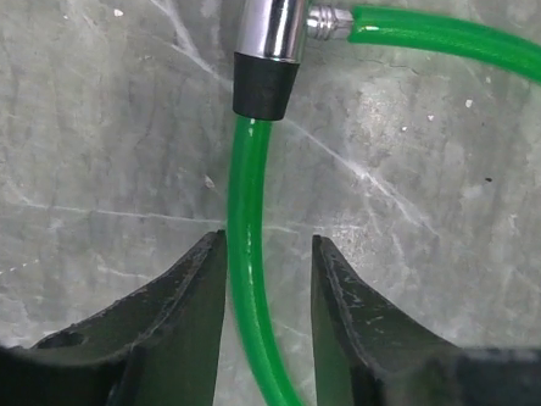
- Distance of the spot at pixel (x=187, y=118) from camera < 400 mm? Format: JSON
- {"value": true}
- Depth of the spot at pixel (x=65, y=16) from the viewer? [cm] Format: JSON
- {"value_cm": 16.6}
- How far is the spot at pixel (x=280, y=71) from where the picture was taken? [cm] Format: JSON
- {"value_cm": 15.8}
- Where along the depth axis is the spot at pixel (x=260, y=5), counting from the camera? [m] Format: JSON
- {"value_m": 0.151}
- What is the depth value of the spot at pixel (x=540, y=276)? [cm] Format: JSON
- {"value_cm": 21.5}
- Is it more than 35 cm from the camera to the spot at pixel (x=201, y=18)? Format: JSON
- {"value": false}
